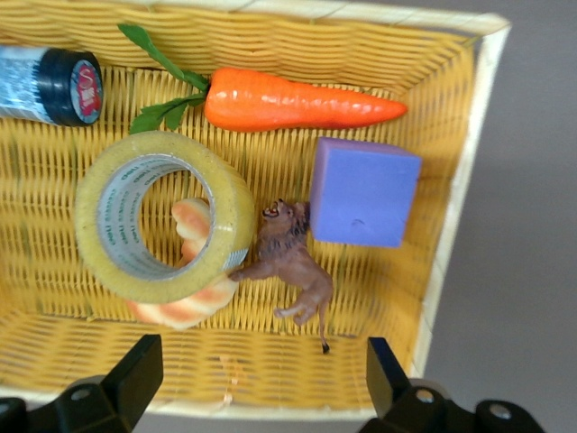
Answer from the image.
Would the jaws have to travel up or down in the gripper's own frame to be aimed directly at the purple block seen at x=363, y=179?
up

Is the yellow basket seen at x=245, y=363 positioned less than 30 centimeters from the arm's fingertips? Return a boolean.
true

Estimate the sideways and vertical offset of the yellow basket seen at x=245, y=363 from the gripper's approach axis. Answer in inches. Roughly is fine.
1 inch left and 3 inches down

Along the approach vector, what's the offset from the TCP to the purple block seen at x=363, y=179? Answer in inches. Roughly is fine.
roughly 3 inches

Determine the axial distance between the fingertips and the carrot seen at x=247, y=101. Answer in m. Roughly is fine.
roughly 0.08 meters

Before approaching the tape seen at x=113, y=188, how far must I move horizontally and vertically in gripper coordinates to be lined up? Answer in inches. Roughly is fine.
4 inches left; 3 inches up

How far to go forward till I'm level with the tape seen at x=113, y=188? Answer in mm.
roughly 81 millimeters

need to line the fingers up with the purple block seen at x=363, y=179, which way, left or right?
right

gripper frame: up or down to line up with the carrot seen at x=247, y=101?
up

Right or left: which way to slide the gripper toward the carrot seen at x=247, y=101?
left

